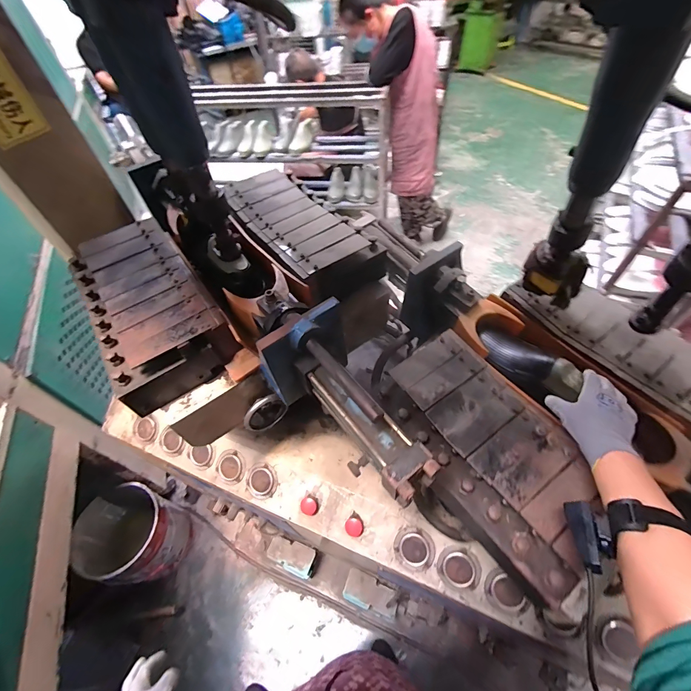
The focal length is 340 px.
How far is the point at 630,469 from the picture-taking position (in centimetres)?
40.1

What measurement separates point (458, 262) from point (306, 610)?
140.7 cm

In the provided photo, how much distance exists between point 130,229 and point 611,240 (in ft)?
6.565

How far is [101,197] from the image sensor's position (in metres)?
0.807

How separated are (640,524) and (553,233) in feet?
1.428

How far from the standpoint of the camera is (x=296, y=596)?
4.436 ft

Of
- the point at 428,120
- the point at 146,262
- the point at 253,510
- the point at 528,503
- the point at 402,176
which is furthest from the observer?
the point at 402,176

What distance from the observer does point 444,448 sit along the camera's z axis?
0.585 m

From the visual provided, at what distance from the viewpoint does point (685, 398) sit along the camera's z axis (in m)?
0.579

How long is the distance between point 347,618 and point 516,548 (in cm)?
112.6

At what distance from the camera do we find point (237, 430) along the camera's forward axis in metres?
0.982

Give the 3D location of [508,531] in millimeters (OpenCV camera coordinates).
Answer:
(247, 283, 512)

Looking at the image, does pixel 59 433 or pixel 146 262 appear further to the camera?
pixel 59 433

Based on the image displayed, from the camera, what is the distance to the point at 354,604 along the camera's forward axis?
1255 millimetres

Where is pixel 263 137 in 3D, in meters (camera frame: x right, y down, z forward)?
(-0.471, -1.199, 1.949)

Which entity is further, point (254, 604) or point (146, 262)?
point (254, 604)

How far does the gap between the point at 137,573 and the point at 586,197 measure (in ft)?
5.569

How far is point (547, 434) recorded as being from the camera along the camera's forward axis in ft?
1.821

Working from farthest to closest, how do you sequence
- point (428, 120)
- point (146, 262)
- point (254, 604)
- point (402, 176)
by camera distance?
point (402, 176) → point (428, 120) → point (254, 604) → point (146, 262)

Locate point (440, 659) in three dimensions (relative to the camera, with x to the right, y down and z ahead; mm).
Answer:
(343, 1127, 1213)

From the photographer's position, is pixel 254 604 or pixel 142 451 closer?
pixel 142 451

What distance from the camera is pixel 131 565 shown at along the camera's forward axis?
3.817 ft

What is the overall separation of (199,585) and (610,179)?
72.16 inches
